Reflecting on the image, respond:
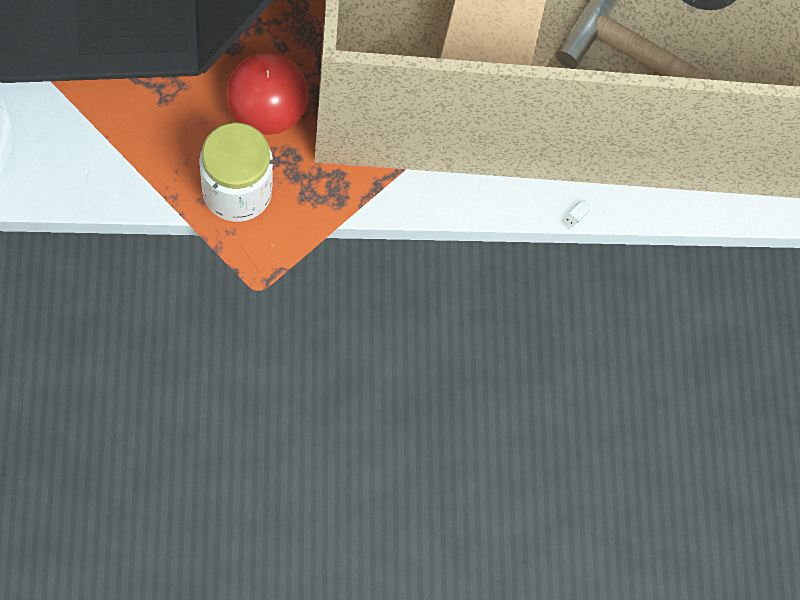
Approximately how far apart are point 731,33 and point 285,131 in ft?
1.62

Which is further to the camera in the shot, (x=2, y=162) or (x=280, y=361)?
(x=280, y=361)

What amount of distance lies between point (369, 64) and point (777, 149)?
1.375 ft

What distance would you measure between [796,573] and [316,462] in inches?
26.66

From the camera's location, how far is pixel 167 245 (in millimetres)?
2230

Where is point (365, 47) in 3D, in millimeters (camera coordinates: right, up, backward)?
(-36, 265, -1639)

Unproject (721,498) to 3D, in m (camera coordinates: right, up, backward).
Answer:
(0.447, -0.276, -2.176)

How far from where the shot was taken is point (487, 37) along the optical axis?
1.55 metres

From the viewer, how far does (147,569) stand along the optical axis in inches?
81.81

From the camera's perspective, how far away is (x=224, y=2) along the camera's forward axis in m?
1.56

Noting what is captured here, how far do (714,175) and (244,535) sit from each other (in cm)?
86.4

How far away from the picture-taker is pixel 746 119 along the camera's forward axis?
1.46m

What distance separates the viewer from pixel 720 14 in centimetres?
168.8

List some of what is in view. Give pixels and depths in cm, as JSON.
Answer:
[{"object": "jar", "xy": [236, 172], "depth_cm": 148.1}]

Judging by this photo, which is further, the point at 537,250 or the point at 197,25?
the point at 537,250

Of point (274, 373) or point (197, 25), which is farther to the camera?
point (274, 373)

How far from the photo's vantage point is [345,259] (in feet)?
7.37

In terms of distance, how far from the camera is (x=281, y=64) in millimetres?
1548
